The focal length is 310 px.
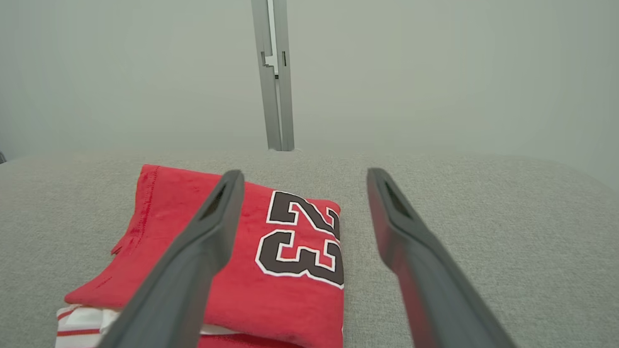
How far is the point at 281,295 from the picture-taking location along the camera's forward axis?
23.9 centimetres

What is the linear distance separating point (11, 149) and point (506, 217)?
4.726ft

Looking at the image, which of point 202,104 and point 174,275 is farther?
point 202,104

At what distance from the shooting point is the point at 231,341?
22.9 centimetres

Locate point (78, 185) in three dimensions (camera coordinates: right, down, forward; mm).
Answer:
(-350, 18, 449)

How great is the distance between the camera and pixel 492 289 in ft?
0.897

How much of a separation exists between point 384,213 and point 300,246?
19.4cm

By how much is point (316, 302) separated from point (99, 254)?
23.8 centimetres

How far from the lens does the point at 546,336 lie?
9.37 inches

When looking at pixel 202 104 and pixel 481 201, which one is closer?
pixel 481 201

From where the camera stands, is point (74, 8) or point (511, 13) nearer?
point (511, 13)

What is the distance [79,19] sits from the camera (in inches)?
30.40

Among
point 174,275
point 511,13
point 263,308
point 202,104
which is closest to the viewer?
point 174,275

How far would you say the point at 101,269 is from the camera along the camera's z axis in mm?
300

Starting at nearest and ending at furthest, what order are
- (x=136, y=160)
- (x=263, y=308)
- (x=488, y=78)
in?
(x=263, y=308) < (x=136, y=160) < (x=488, y=78)

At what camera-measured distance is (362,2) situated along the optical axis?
684 millimetres

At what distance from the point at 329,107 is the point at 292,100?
0.321ft

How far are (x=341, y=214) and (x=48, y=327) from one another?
0.291 metres

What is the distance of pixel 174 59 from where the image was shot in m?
0.796

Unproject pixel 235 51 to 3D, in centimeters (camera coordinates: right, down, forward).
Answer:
(-18.9, -31.2, 76.8)

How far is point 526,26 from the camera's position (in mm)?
669

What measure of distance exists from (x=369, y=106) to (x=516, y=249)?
1.774 ft

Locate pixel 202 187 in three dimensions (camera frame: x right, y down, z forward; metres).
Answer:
(-0.110, 0.014, 0.316)
